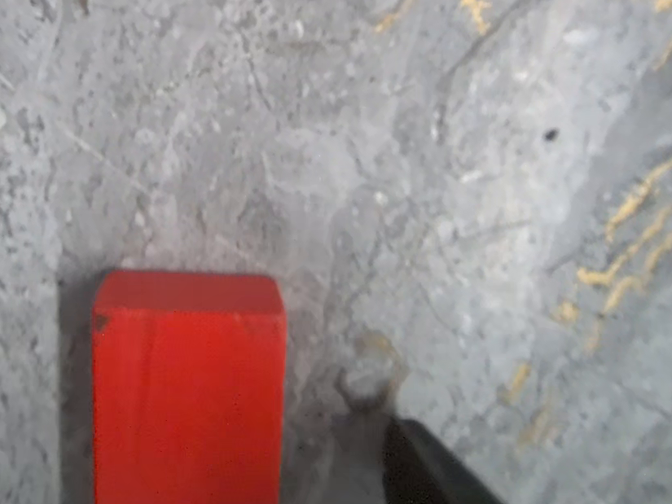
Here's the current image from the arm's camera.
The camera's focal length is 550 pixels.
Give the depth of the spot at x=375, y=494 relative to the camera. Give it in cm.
11.4
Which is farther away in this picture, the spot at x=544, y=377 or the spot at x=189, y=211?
spot at x=544, y=377
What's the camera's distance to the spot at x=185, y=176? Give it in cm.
8.9
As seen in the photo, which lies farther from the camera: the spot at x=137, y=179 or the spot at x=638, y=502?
spot at x=638, y=502
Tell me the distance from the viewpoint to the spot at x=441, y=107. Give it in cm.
9.4
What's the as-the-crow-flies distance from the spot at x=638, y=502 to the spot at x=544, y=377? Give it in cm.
2.8
